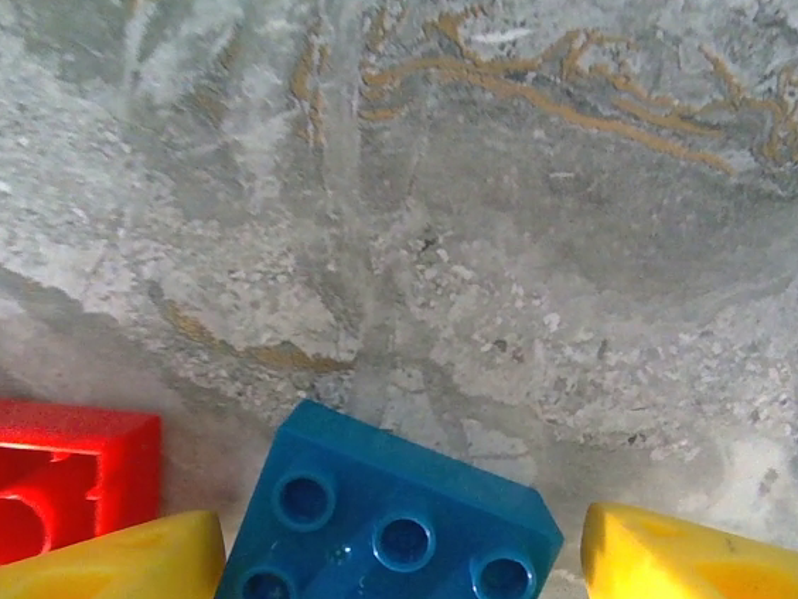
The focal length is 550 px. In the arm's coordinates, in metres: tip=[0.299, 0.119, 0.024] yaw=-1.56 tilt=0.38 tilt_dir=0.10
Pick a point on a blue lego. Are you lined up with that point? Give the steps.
Blue lego: pixel (391, 537)
Spot straight below the gripper: (404, 534)
Offset right in the image ≈ -0.001 m
Offset up in the image ≈ 0.004 m
Image right, in the arm's axes = (cos(yaw), sin(yaw)) = (cos(-1.56), sin(-1.56)) = (0.011, -1.000)
Image up, in the arm's axes = (-sin(yaw), cos(yaw)) = (1.000, 0.011)
Move = offset right × image right + offset up × image up = -0.001 × (0.011, -1.000) + 0.004 × (1.000, 0.011) = (0.004, 0.001) m
Target = tip + move = (0.299, 0.119) + (0.004, 0.001) = (0.303, 0.120) m
Distance to move = √(0.004² + 0.001²) = 0.004 m
Lined up (within 0.02 m)? 0.004 < 0.02, so yes
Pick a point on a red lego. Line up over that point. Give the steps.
Red lego: pixel (43, 475)
Spot straight below the gripper: (404, 534)
Offset right in the image ≈ -0.058 m
Offset up in the image ≈ 0.013 m
Image right, in the arm's axes = (cos(yaw), sin(yaw)) = (cos(-1.56), sin(-1.56)) = (0.011, -1.000)
Image up, in the arm's axes = (-sin(yaw), cos(yaw)) = (1.000, 0.011)
Move = offset right × image right + offset up × image up = -0.058 × (0.011, -1.000) + 0.013 × (1.000, 0.011) = (0.012, 0.058) m
Target = tip + move = (0.299, 0.119) + (0.012, 0.058) = (0.311, 0.177) m
Distance to move = √(0.012² + 0.058²) = 0.059 m
Lined up to begin with (within 0.02 m)? 0.059 ≥ 0.02, so no
